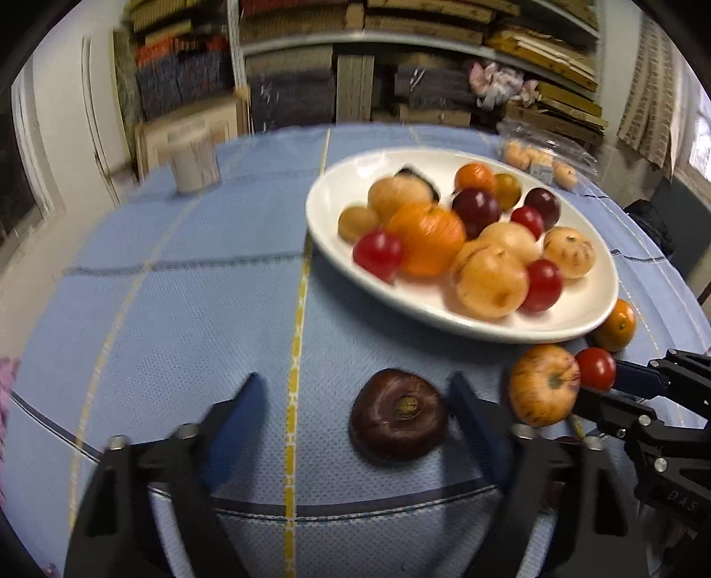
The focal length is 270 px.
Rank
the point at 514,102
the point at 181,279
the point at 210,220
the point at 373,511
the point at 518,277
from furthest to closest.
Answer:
the point at 514,102 > the point at 210,220 > the point at 181,279 > the point at 518,277 > the point at 373,511

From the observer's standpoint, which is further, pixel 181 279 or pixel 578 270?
pixel 181 279

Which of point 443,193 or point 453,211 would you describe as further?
point 443,193

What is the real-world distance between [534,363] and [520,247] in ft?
0.26

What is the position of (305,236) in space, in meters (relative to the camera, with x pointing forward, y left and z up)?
(0.212, 0.041, 0.053)

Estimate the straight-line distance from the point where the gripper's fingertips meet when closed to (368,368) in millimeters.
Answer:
9

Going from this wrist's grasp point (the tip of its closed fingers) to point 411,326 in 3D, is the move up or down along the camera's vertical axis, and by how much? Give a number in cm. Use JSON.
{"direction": "up", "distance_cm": 2.1}

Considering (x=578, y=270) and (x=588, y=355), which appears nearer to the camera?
(x=588, y=355)

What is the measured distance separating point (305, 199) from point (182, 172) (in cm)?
17.8

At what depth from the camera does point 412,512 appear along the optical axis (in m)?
0.09

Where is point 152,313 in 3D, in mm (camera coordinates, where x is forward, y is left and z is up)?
(162, 152, -8)

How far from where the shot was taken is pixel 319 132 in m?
0.44

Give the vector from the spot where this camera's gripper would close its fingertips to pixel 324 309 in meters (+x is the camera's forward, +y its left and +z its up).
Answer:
(0.032, 0.019, 0.031)

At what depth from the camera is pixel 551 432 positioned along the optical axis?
0.11 m

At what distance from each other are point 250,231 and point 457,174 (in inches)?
7.38

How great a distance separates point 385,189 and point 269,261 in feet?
0.32

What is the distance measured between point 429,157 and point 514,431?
11.23 inches

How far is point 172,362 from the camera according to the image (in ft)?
0.45

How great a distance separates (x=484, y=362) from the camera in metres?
0.14

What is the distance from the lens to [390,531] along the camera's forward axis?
0.09 meters

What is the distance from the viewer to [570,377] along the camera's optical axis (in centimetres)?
9.6

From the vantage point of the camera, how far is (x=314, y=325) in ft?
0.51

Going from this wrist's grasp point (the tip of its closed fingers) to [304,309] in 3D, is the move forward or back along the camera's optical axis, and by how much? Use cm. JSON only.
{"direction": "forward", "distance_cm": 3.3}

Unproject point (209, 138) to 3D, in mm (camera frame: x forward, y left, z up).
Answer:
(263, 187, 207)

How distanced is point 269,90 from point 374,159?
111.4 cm

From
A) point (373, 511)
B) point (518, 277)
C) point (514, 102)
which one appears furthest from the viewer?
point (514, 102)

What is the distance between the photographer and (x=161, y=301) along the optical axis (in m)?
0.17
